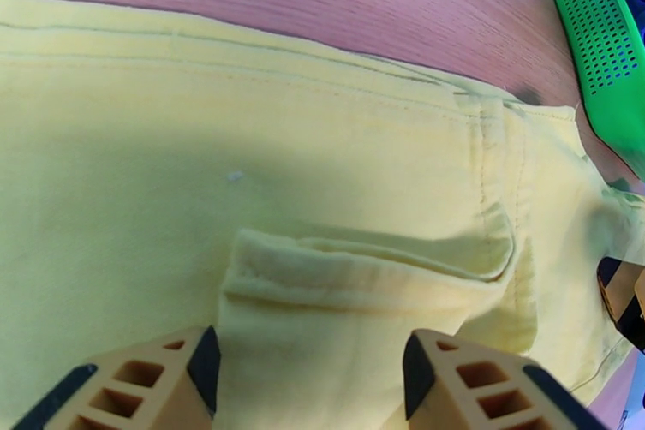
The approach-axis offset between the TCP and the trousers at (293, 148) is 6.5cm.
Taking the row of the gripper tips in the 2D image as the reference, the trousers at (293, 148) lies above it.
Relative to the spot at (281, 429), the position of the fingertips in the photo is higher.
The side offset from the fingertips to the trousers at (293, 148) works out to 1.1cm to the left.
